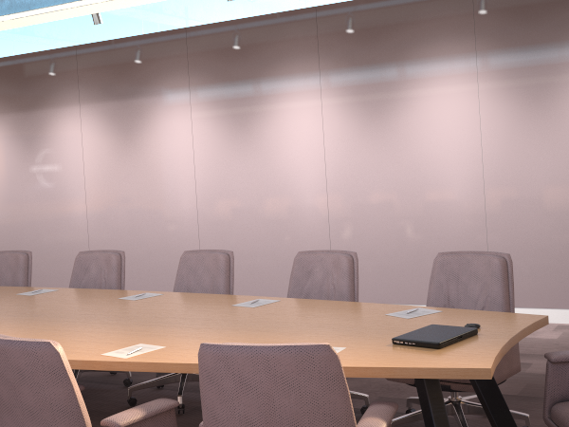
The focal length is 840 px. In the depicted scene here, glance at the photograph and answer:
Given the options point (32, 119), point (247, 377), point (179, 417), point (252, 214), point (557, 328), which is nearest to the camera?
point (247, 377)

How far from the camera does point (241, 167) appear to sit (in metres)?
8.72

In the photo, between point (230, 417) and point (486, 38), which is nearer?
point (230, 417)

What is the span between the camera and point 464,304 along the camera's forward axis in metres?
4.75

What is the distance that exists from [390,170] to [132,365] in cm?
485

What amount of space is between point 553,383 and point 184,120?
6023mm

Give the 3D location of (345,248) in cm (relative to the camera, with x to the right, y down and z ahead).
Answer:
(60, 34, 822)

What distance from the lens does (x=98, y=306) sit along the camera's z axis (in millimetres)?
4999

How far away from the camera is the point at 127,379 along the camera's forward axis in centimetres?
605

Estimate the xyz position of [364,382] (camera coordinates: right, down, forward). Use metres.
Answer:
(0.55, 1.15, 5.78)

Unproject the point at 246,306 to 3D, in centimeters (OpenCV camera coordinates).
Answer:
(-21, 51, 467)

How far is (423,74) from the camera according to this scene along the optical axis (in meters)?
7.69

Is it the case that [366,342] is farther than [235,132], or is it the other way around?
[235,132]

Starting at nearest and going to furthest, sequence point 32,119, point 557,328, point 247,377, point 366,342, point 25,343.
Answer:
1. point 247,377
2. point 25,343
3. point 366,342
4. point 557,328
5. point 32,119

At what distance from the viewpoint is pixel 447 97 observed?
7.61 m

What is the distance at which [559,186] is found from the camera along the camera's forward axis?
23.6 ft

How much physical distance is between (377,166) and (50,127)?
13.8 ft

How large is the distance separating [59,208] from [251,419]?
7.69 m

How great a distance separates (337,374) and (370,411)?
40 cm

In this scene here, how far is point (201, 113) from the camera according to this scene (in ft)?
29.2

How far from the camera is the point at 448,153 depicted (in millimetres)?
7649

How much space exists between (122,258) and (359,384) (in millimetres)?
1949
